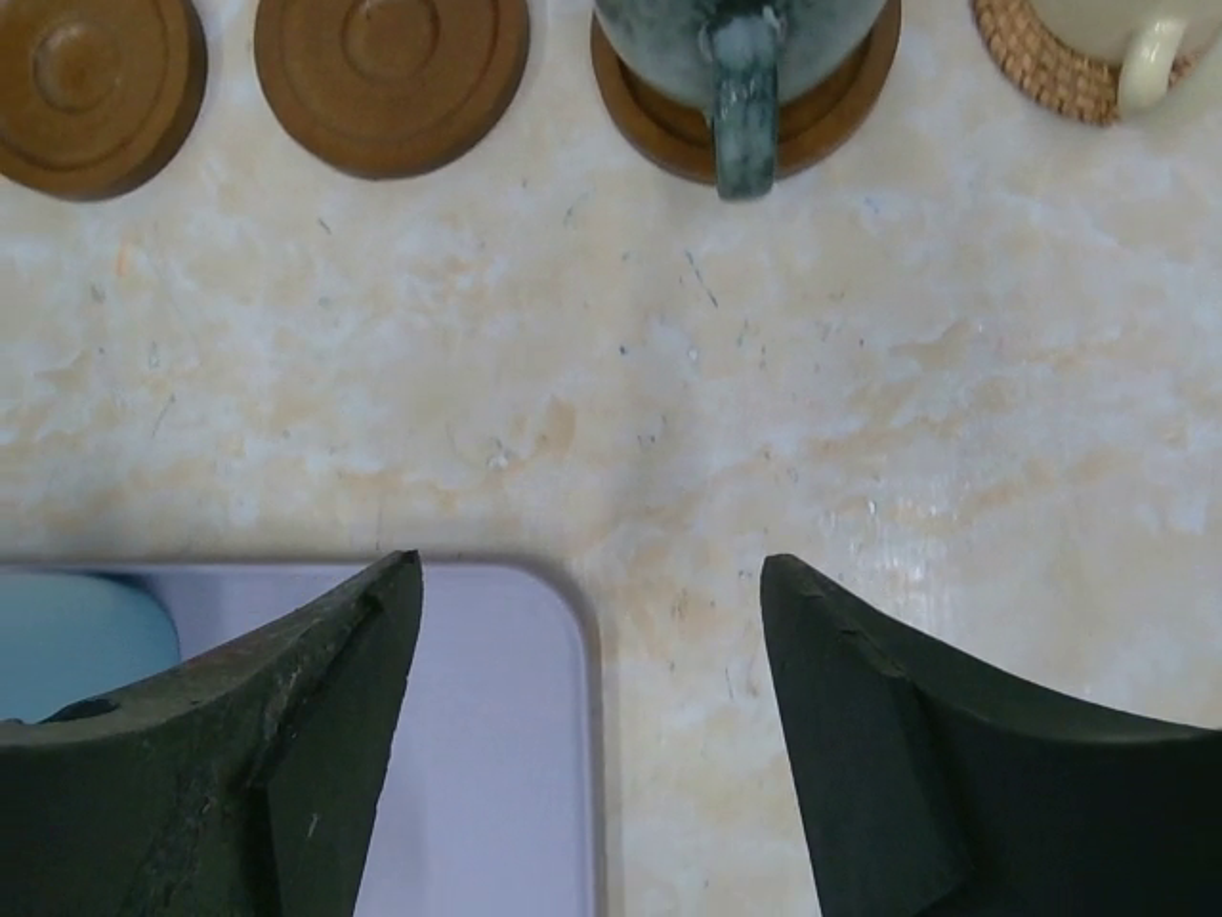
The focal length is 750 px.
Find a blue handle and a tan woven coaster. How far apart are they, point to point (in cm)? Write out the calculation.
Blue handle: at (745, 42), depth ≈ 19.1 cm
Tan woven coaster: at (1075, 85), depth ≈ 25.4 cm
Gap across the image ≈ 12.7 cm
Depth gap = 25.4 - 19.1 = 6.3 cm
Straight-line distance = √(gap across the image² + depth gap²) = √(12.7² + 6.3²) = 14.2 cm
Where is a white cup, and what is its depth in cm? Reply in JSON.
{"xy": [1138, 37], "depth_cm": 23.1}
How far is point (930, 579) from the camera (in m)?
0.264
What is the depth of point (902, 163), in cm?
26.7
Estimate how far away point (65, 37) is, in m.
0.308
